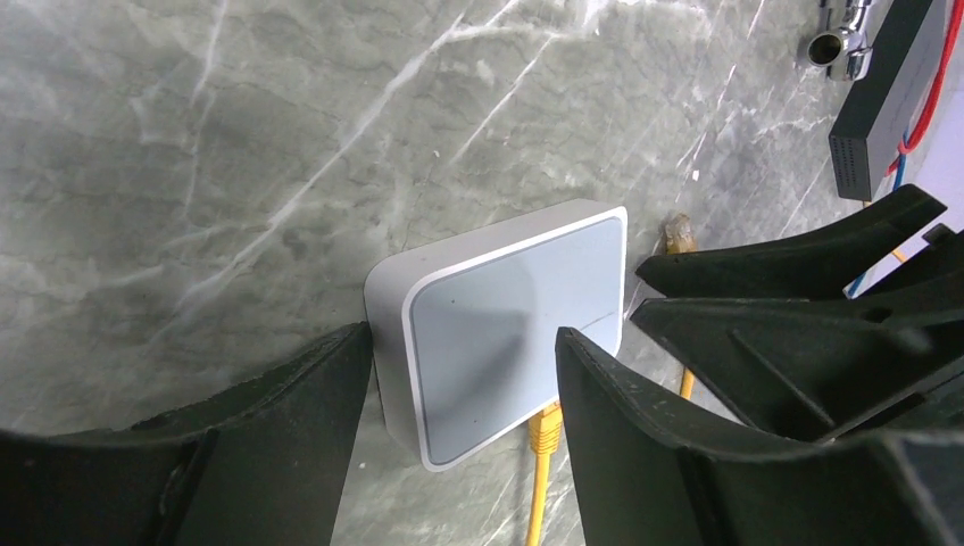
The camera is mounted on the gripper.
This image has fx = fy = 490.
### In a straight line, how far is the yellow plug at (547, 448) from the fingertips? Give it in centimetres.
approx. 10.2 centimeters

### what sideways move puts the gripper in line with the metal fitting? Give it in centimetres.
right 21.6 centimeters

### Report the distance the metal fitting lies ahead of the fingertips along the gripper's heading. Give it in centimetres.
approx. 20.8 centimeters

